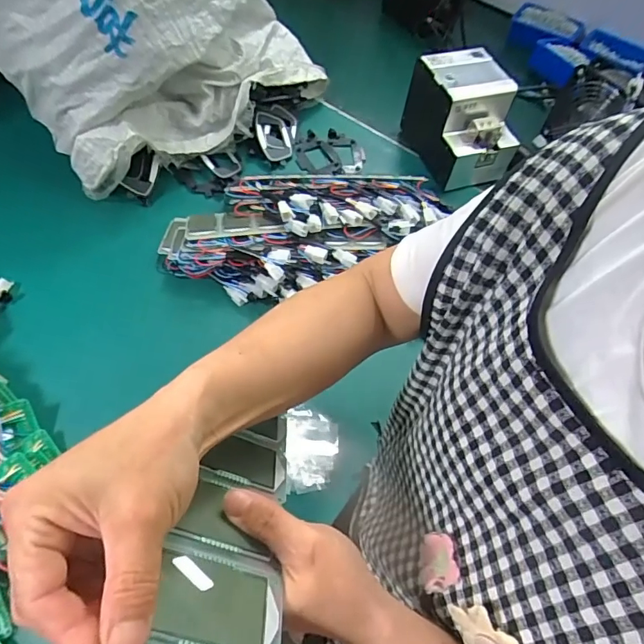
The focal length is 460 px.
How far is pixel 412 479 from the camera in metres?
0.36

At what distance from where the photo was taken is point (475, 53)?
2.591 ft

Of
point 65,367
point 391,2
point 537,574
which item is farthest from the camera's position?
point 391,2

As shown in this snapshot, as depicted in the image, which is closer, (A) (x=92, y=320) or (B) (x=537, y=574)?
(B) (x=537, y=574)

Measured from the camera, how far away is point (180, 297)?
2.223 ft

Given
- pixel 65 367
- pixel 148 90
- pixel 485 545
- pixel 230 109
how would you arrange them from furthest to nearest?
pixel 230 109
pixel 148 90
pixel 65 367
pixel 485 545

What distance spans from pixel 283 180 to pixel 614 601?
0.66 m

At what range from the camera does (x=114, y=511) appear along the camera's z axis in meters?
0.19

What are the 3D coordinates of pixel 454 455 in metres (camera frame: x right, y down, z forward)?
(0.084, 0.085, 0.296)

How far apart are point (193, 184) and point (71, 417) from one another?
1.381ft

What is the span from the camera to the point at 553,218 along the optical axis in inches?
9.96

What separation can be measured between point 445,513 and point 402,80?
1.00 metres

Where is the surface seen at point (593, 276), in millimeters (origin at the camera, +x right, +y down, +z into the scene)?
(135, -23, 231)

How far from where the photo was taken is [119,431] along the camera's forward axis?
20.9 cm

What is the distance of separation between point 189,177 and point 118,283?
23.0 centimetres

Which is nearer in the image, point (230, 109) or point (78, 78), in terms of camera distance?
point (78, 78)

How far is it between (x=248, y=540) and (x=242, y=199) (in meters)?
0.57

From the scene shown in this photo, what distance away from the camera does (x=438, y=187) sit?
2.617 feet

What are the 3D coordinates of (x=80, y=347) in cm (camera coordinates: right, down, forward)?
(-32.8, 3.4, 62.9)

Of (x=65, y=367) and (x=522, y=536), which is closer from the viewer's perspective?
(x=522, y=536)

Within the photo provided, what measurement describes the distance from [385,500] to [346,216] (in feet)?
1.32

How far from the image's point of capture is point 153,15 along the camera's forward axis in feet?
2.09

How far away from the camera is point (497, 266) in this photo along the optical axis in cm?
28.5
